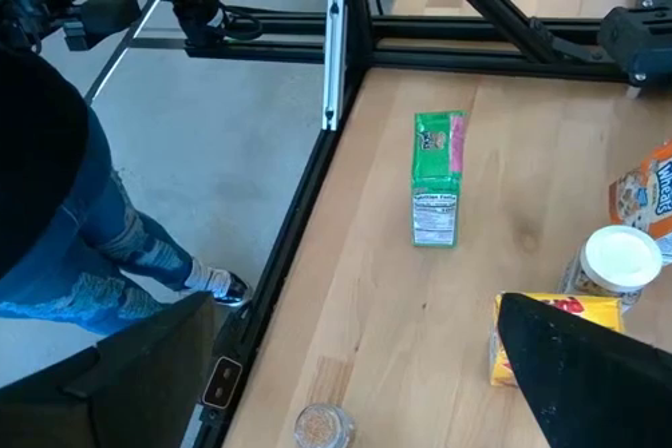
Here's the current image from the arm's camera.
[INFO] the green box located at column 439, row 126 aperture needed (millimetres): 35
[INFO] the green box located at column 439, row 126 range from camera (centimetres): 35
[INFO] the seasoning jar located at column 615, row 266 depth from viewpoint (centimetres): 29
